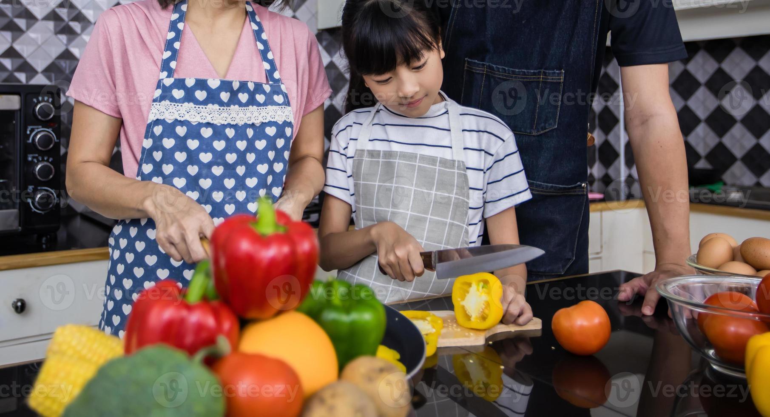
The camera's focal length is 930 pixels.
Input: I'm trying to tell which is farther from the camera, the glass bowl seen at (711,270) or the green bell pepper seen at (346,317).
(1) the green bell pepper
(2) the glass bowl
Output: 2
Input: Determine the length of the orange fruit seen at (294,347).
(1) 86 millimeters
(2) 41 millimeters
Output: 1
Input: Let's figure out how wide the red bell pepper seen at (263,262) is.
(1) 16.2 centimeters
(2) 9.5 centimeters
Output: 2
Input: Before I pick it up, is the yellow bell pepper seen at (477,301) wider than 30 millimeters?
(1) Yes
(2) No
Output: 1
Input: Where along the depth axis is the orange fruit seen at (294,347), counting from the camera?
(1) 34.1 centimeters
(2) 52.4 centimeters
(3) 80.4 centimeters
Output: 3
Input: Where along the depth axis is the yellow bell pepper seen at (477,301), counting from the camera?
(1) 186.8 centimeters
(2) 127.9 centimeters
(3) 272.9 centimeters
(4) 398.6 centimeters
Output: 2
